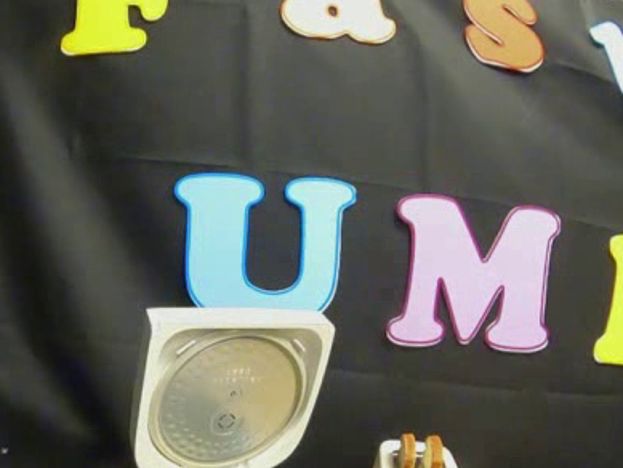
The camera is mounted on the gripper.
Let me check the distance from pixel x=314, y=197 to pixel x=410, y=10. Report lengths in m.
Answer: Measured in 3D, the distance from pixel x=314, y=197 to pixel x=410, y=10 is 0.519 meters.
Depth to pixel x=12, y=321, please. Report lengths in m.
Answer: Measured from the camera, pixel x=12, y=321 is 0.856 meters away.
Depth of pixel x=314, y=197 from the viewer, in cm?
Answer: Pixel x=314, y=197 is at a depth of 92.8 centimeters.
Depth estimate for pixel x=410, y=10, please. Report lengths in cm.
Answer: Looking through the camera, pixel x=410, y=10 is about 99.3 centimeters away.
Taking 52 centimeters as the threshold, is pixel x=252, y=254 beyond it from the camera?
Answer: yes
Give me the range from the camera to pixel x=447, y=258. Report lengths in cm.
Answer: Seen from the camera, pixel x=447, y=258 lies at a depth of 90.7 centimeters.
